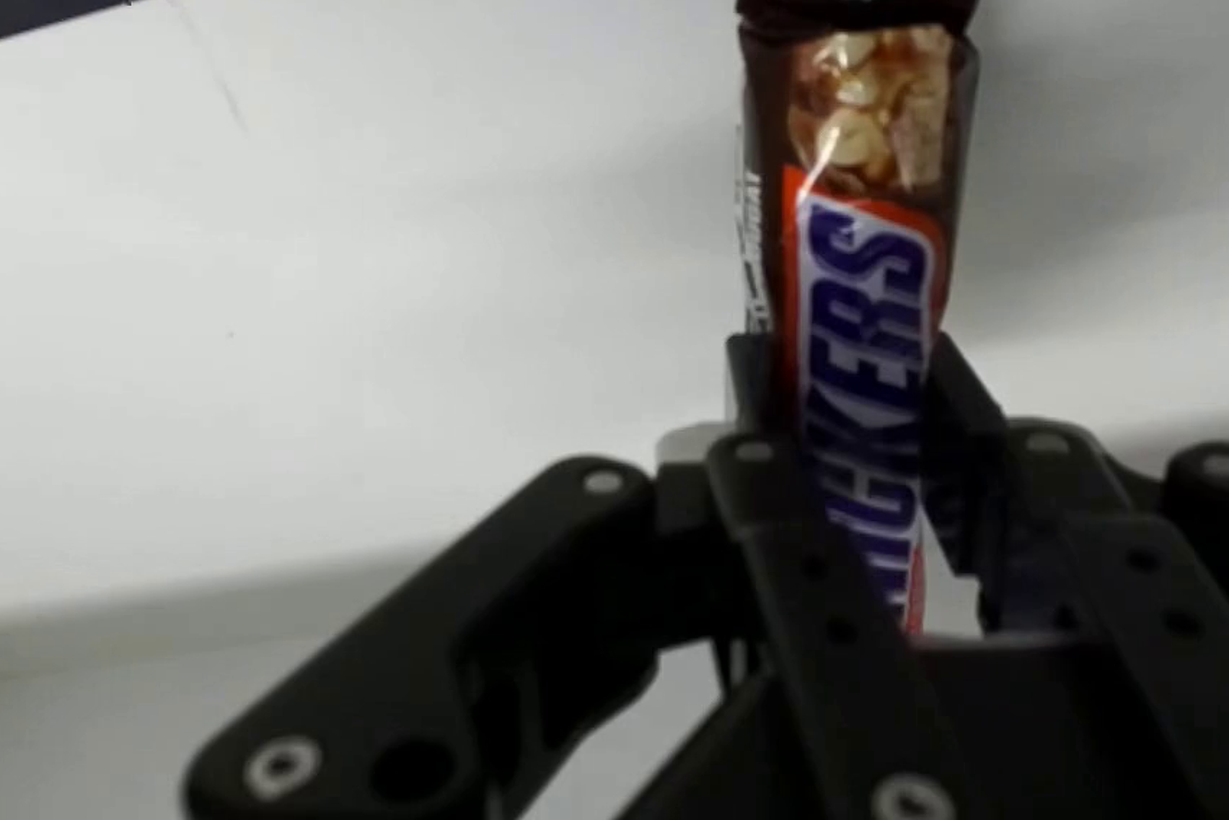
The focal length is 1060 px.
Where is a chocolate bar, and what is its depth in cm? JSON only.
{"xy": [861, 59], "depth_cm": 13.6}
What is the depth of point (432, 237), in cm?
21.0
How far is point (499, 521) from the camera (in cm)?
11.4
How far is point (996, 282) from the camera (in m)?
0.24
